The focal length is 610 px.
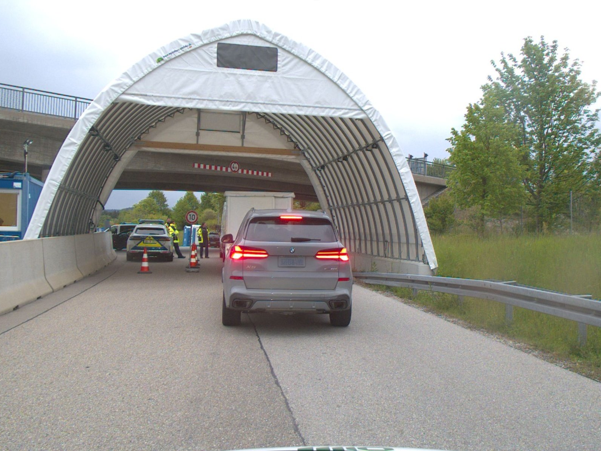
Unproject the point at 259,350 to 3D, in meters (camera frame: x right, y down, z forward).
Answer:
(-0.53, 1.55, 7.92)

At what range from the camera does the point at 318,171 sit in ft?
86.4

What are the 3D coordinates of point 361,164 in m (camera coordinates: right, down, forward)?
(2.09, -1.97, 20.62)

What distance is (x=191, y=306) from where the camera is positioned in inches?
450

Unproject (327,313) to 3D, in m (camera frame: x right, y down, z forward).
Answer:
(0.41, 1.29, 9.38)

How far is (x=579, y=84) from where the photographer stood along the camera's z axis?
3030 cm

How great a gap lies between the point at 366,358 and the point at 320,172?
752 inches

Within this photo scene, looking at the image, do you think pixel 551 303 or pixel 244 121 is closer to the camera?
pixel 551 303

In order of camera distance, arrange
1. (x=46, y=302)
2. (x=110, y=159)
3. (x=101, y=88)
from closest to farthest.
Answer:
1. (x=46, y=302)
2. (x=101, y=88)
3. (x=110, y=159)

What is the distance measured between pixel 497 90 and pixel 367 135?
15.7m

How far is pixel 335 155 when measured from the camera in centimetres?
2290

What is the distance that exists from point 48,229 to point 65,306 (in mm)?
6200

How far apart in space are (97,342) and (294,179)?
115 ft

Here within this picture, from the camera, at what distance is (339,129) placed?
20541 mm

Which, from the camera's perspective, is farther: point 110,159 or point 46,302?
point 110,159

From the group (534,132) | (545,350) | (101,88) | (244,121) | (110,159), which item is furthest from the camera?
(534,132)

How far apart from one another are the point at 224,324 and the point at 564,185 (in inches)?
1151

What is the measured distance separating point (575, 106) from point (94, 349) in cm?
2920

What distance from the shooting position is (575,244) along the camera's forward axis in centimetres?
1438

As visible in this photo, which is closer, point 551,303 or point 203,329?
point 551,303

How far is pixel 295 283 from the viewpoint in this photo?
28.0ft

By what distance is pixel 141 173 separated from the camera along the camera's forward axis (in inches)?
1614

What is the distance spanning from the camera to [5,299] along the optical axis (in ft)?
35.0
